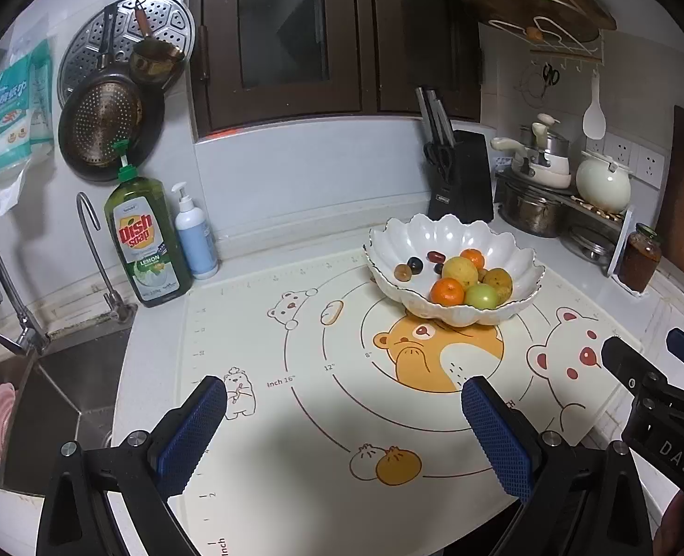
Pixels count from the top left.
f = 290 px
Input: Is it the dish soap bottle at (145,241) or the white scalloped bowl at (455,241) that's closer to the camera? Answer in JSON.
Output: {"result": "dish soap bottle"}
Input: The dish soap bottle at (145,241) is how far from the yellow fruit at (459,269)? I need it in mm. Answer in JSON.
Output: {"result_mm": 487}
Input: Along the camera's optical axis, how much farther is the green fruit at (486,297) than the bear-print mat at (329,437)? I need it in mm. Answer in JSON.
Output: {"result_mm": 92}
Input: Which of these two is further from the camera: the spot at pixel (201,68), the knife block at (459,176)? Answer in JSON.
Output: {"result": "knife block at (459,176)"}
